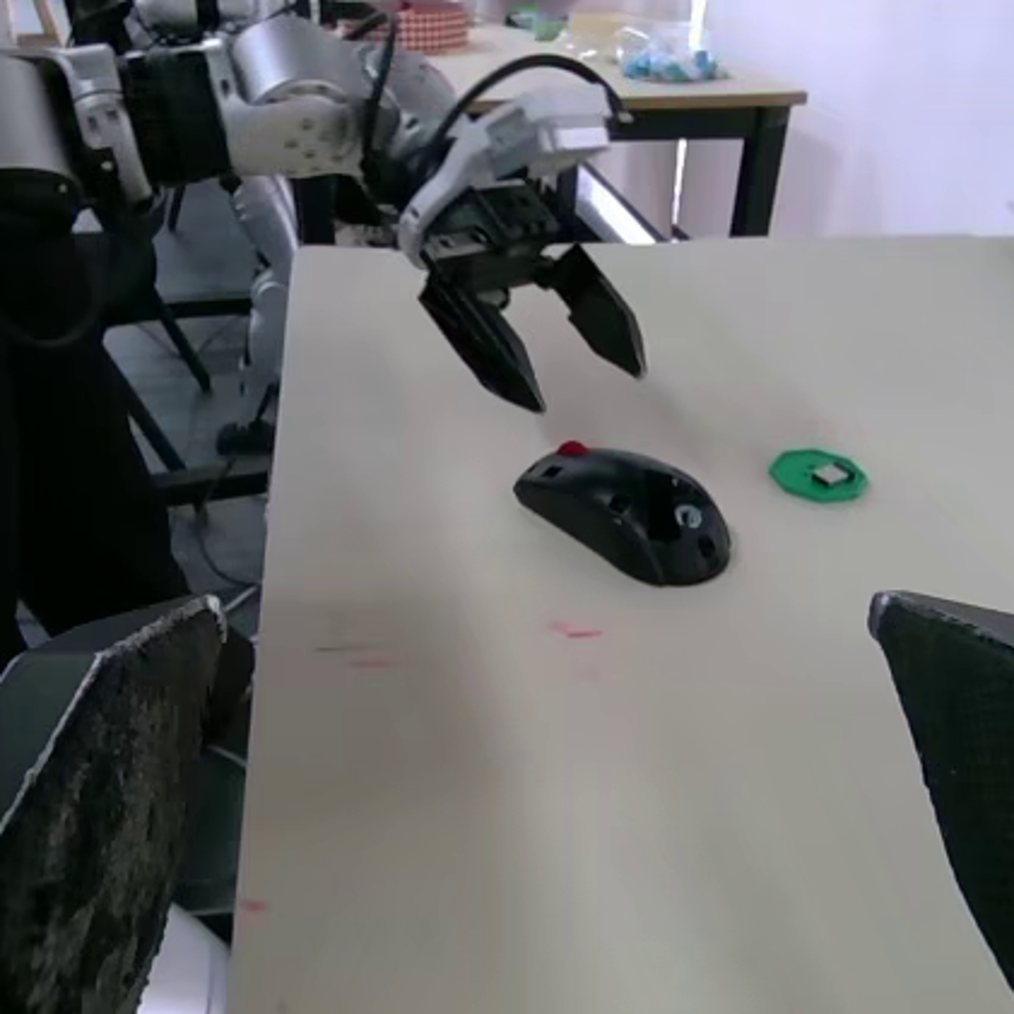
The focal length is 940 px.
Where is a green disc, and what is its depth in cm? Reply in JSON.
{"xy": [820, 475], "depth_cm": 46.7}
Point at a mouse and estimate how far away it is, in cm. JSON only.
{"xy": [632, 509], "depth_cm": 40.8}
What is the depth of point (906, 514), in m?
0.448
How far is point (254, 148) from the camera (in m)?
0.429
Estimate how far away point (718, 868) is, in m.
0.281
